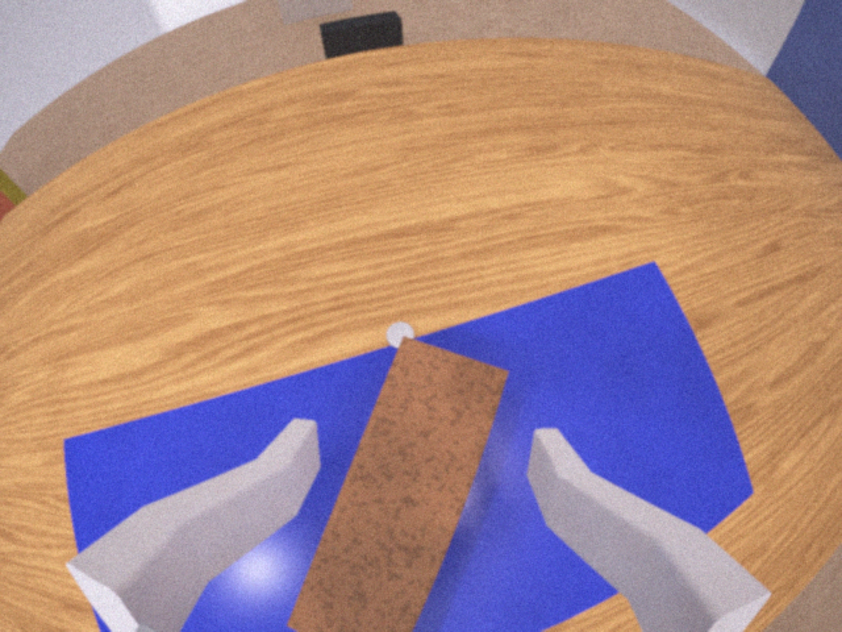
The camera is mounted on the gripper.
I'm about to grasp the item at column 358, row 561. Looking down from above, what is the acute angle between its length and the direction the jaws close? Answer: 72°
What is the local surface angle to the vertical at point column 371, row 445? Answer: 90°
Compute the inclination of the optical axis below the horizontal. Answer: 66°
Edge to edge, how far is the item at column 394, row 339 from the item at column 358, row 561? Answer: 5 millimeters
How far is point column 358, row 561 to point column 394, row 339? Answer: 157 millimeters
